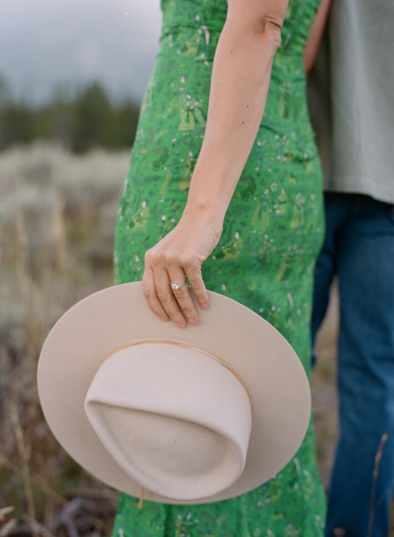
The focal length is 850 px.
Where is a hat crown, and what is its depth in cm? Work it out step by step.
Pixel: (171, 418)
Edge pixels: (102, 365), (241, 473)
Size in the image = sqrt((241 - 102)^2 + (473 - 365)^2) = 176 px
True size: about 22.1 cm
Depth = focal length * true size / size in the image = 850 * 22.1 / 176 = 106.7 cm
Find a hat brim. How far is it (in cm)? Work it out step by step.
Pixel: (212, 336)
Edge pixels: (39, 358), (310, 398)
Size in the image = sqrt((310 - 39)^2 + (398 - 358)^2) = 274 px
True size: about 36.4 cm
Depth = focal length * true size / size in the image = 850 * 36.4 / 274 = 112.9 cm
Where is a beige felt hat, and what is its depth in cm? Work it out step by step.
Pixel: (172, 396)
Edge pixels: (39, 365), (306, 427)
Size in the image = sqrt((306 - 39)^2 + (427 - 365)^2) = 274 px
True size: about 35.4 cm
Depth = focal length * true size / size in the image = 850 * 35.4 / 274 = 109.8 cm
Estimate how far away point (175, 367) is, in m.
1.062
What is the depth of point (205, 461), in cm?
109.9
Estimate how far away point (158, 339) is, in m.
1.099
